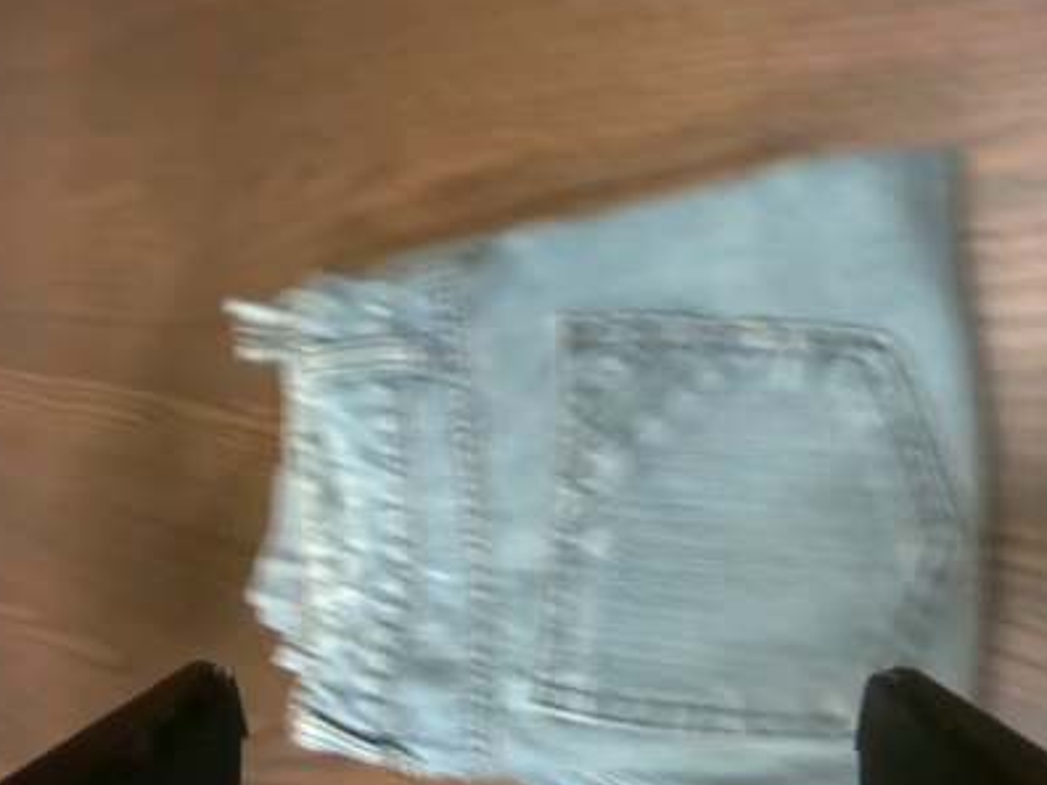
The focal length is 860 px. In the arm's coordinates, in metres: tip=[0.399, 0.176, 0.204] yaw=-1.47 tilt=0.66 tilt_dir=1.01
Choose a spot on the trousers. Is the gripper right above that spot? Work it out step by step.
Trousers: pixel (622, 532)
Going straight down, the gripper lands at: (894, 486)
Gap right in the image: about -0.091 m
Gap up in the image: about -0.023 m
Image right, in the arm's axes = (cos(yaw), sin(yaw)) = (cos(-1.47), sin(-1.47)) = (0.101, -0.995)
Image up, in the arm's axes = (-sin(yaw), cos(yaw)) = (0.995, 0.101)
Move = gap right * image right + gap up * image up = -0.091 * (0.101, -0.995) + (-0.023) * (0.995, 0.101) = (-0.032, 0.088) m
Target = tip + move = (0.399, 0.176) + (-0.032, 0.088) = (0.367, 0.264) m
Length of the move = sqrt((-0.032)^2 + 0.088^2) = 0.094 m
Lined up (within 0.02 m)? 0.094 >= 0.02, so no
